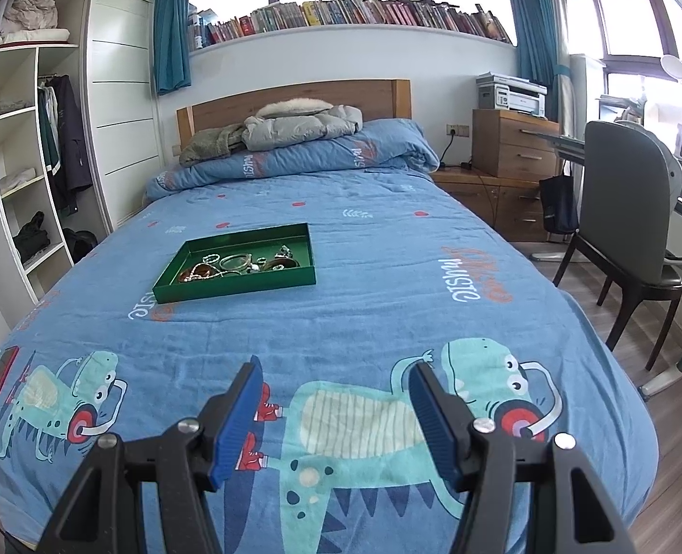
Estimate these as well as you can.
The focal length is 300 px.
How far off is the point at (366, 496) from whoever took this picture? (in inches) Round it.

Depth: 8 inches.

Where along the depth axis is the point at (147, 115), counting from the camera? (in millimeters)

Around 1541 millimeters.

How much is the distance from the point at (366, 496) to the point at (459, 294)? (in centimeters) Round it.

Roughly 33 centimeters.

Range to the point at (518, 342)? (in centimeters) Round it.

The depth is 34 centimeters.

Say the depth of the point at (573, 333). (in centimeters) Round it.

The camera is 34 centimeters from the point at (573, 333).

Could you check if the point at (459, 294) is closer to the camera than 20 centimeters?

No

